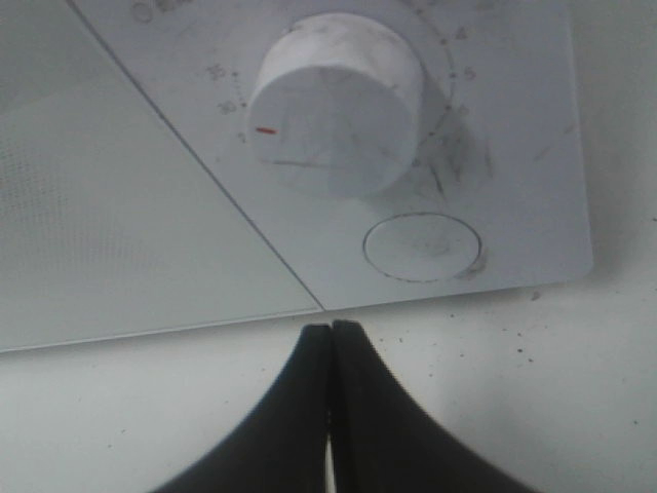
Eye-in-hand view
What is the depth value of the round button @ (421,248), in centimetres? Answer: 16 centimetres
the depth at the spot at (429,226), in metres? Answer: 0.15 metres
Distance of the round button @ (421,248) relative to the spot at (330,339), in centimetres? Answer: 6 centimetres
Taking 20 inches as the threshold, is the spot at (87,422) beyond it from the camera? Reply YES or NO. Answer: NO
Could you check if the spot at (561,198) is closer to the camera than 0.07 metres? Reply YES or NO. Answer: NO
